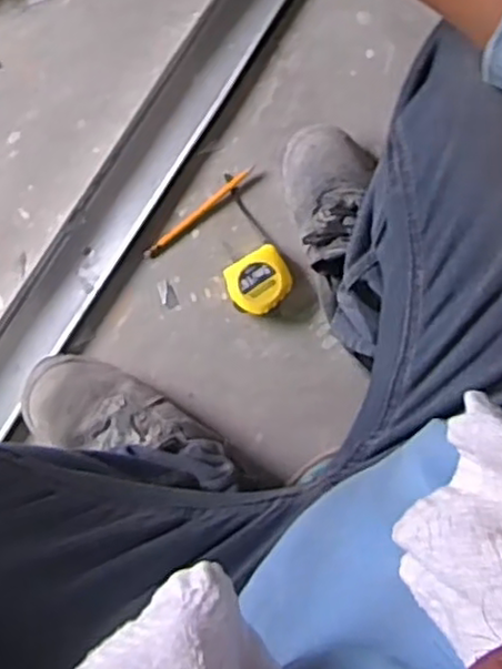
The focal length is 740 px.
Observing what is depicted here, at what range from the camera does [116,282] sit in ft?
2.833

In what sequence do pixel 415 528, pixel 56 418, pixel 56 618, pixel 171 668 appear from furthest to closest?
pixel 56 418 > pixel 56 618 > pixel 415 528 > pixel 171 668

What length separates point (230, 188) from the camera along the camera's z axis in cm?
84.8

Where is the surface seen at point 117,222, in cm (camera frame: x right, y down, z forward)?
(-15.6, -13.1, 86.0)

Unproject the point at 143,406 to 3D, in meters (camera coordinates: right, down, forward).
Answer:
(-0.115, 0.077, 0.806)

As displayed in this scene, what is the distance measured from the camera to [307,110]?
85.2 cm

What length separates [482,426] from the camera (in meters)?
0.315

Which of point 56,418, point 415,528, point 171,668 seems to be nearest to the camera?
point 171,668

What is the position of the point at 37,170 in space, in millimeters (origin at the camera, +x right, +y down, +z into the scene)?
(-246, -189, 846)

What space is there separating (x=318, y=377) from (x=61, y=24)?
50.5 centimetres

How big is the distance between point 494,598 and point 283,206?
63.7 cm

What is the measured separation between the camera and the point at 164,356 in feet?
2.863

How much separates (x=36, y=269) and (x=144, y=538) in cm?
46.5

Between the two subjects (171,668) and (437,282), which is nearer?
(171,668)

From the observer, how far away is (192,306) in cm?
86.4

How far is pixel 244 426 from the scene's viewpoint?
34.77 inches

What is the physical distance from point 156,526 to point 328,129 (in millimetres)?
488

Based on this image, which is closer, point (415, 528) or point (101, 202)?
point (415, 528)

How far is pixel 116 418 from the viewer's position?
800 millimetres

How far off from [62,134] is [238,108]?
204 mm

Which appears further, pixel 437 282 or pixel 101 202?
pixel 101 202

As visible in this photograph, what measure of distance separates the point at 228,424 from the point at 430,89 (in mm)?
538

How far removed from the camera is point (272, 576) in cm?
43.3
